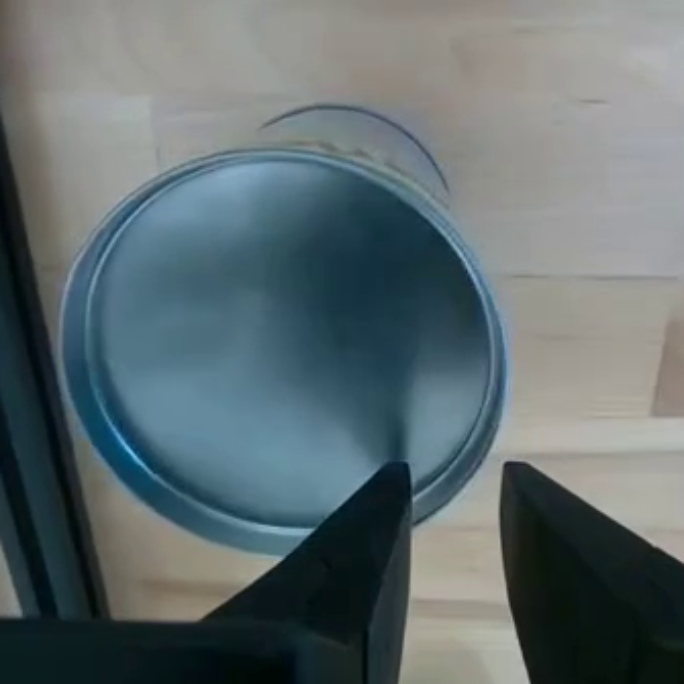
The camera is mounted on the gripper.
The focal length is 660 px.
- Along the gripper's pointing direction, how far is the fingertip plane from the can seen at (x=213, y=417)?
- About 1.5 centimeters
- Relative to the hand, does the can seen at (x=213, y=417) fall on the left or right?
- Left
